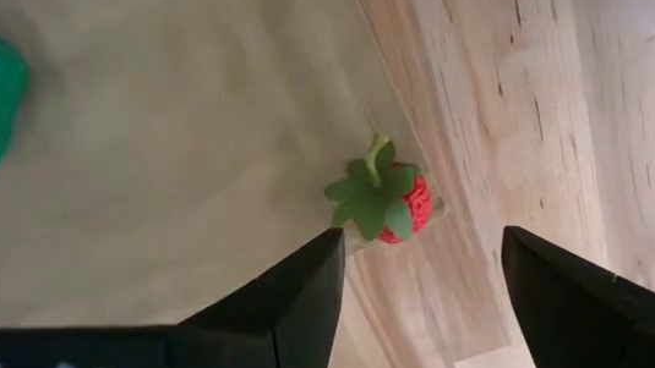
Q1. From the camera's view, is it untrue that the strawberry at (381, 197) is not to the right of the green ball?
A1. yes

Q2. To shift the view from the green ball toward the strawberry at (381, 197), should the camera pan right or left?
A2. right

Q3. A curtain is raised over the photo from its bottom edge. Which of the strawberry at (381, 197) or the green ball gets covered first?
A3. the strawberry

